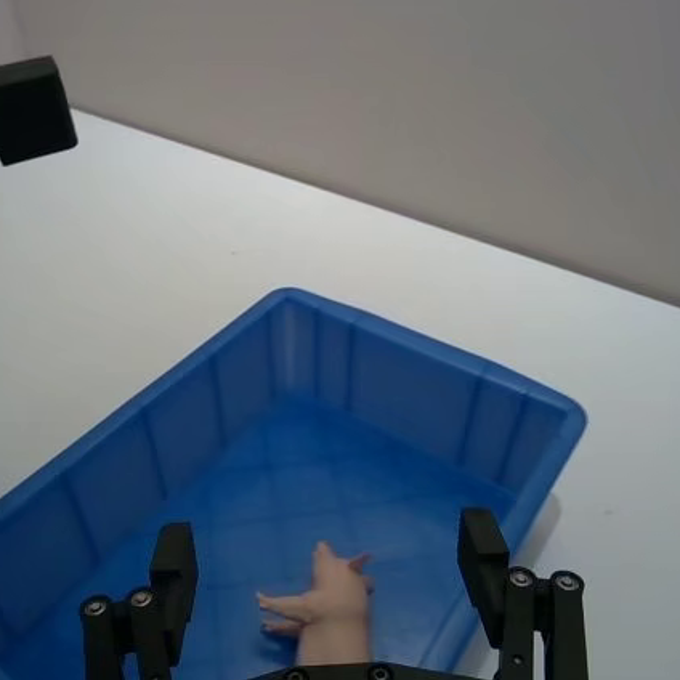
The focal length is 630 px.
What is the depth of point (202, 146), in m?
0.69
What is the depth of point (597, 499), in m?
0.34
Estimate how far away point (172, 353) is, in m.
0.44
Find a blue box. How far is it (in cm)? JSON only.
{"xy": [319, 420], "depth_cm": 38.0}
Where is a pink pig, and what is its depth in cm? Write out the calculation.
Location: (327, 616)
Endpoints: (259, 603), (368, 603)
Span in the image = 368 - 259 = 109 px
Actual span: about 4.6 cm
Depth = focal length * actual span / span in the image = 630 * 4.6 / 109 = 26.6 cm
